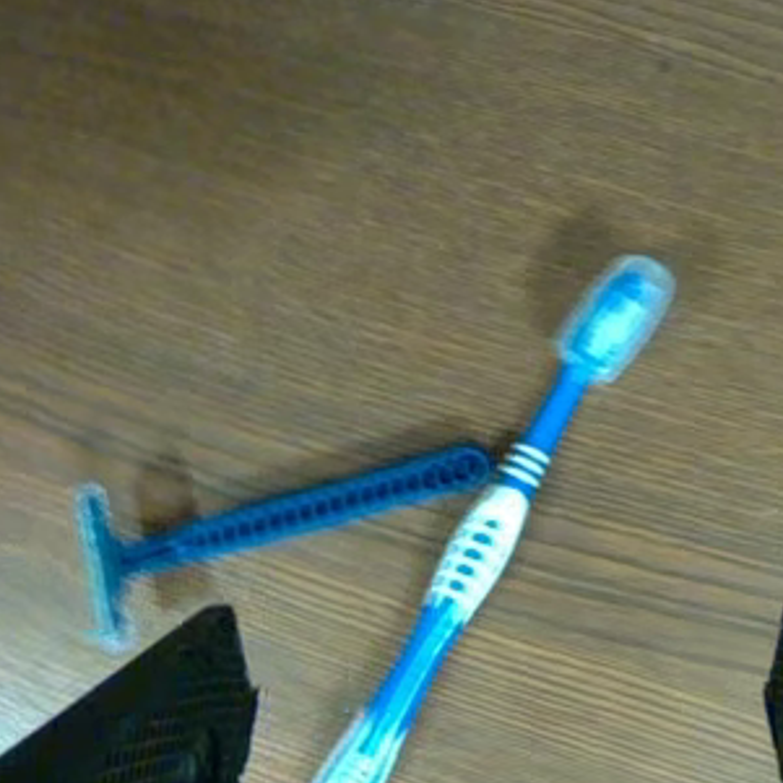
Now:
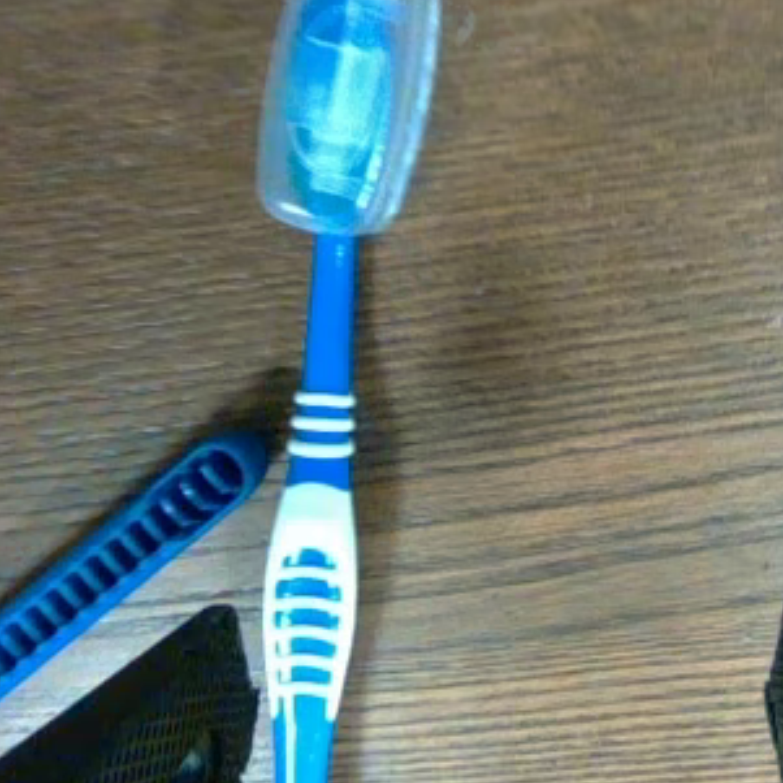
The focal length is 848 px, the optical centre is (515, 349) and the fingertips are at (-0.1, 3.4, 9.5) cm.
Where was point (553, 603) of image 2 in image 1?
[595, 616]
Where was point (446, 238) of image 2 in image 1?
[624, 403]
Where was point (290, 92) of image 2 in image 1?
[600, 310]
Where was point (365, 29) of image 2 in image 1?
[644, 300]
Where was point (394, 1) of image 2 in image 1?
[658, 291]
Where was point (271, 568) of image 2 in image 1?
[466, 521]
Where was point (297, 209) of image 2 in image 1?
[572, 356]
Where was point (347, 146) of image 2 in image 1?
[613, 342]
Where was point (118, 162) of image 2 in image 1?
[481, 301]
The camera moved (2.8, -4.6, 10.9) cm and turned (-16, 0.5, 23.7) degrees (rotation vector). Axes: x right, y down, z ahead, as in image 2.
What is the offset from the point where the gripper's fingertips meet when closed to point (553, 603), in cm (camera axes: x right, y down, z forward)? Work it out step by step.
Match in image 1: (595, 616)
Lens distortion: small
With the camera's turn undone = (595, 616) rotated by (16, -0.5, -23.7) degrees = (634, 327)
Parallax in y = 327 - 603 = -276 px
Pixels from centre = 327 - 349 = -22 px
Depth = (focal length * move down - pixels from centre * move ahead) / parallax = (848 * (-4.6) - (-22) * 10.9) / (-276) = (-3900.8 - (-239.8)) / (-276) = -3661 / (-276) = 13.3 cm
Right of the camera = (x - centre x) * depth / focal length = (553 - 515) * 13.3 / 848 = 0.6 cm
Down from the camera = (y - centre y) * depth / focal length = (603 - 349) * 13.3 / 848 = 4.0 cm
Offset = (right, down, depth) - fingertips = (0.6, 4.0, 13.3) - (-0.1, 3.4, 9.5) = (0.7, 0.6, 3.8) cm
Would the fingertips close on that exact spot? no
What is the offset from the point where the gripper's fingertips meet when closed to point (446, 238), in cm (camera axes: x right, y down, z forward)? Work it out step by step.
Match in image 1: (624, 403)
Lens distortion: small
With the camera's turn undone = (624, 403) rotated by (16, -0.5, -23.7) degrees = (583, 121)
Parallax in x = 583 - 446 = 137 px
Pixels from centre = 583 - 515 = 68 px
Depth = (focal length * move right - pixels from centre * move ahead) / parallax = (848 * 2.8 - 68 * 10.9) / 137 = (2374.4 - 741.2) / 137 = 1633.2 / 137 = 11.9 cm
Right of the camera = (x - centre x) * depth / focal length = (446 - 515) * 11.9 / 848 = -1.0 cm
Down from the camera = (y - centre y) * depth / focal length = (238 - 349) * 11.9 / 848 = -1.6 cm
Offset = (right, down, depth) - fingertips = (-1.0, -1.6, 11.9) - (-0.1, 3.4, 9.5) = (-0.9, -5.0, 2.4) cm
Would the fingertips close on that exact spot? no
